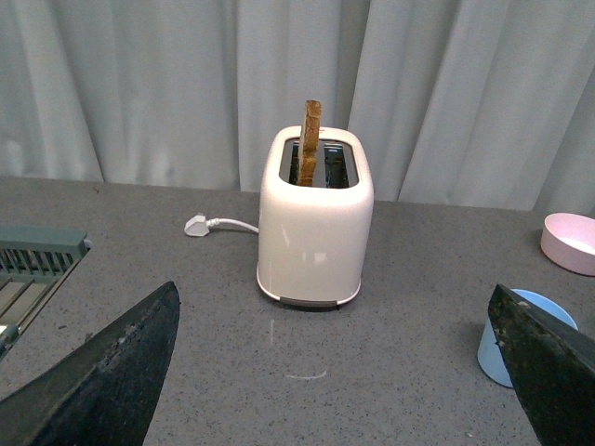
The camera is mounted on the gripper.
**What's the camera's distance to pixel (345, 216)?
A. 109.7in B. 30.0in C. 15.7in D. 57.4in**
C

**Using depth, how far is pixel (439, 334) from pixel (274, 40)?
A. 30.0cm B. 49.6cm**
B

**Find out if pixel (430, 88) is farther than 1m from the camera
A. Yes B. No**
B

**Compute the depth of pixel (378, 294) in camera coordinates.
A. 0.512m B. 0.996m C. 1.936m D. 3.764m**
A

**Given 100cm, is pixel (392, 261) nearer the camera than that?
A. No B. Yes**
B

